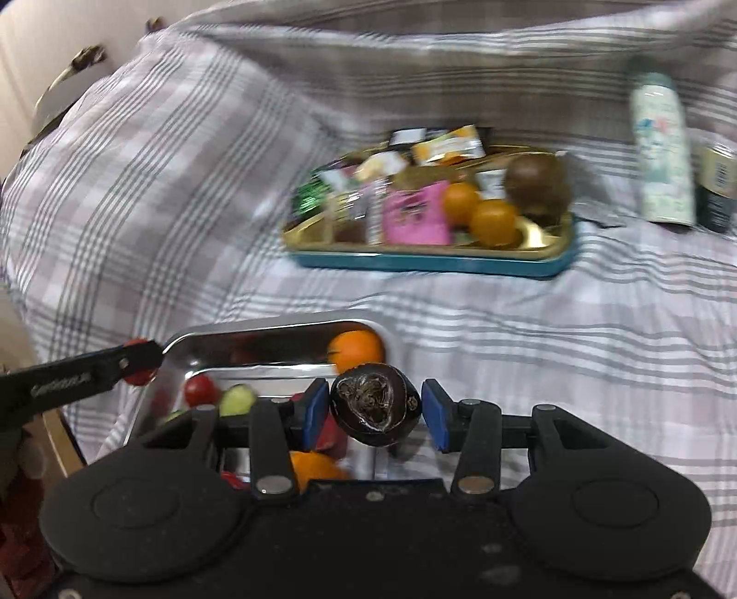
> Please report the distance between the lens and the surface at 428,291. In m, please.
0.283
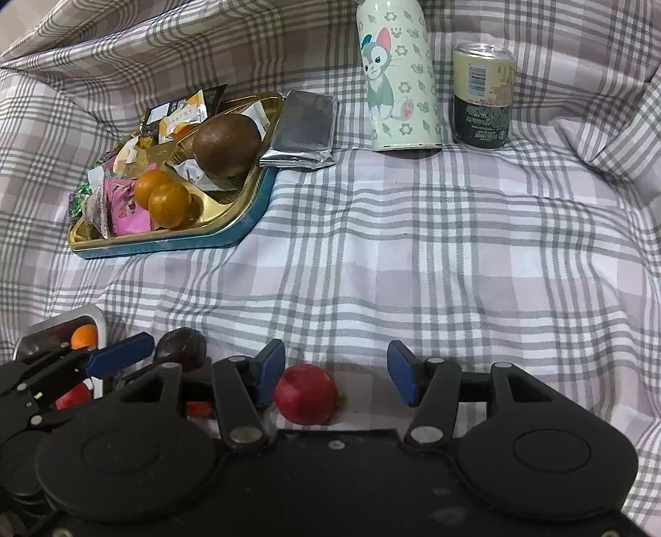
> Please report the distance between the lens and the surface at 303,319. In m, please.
0.203
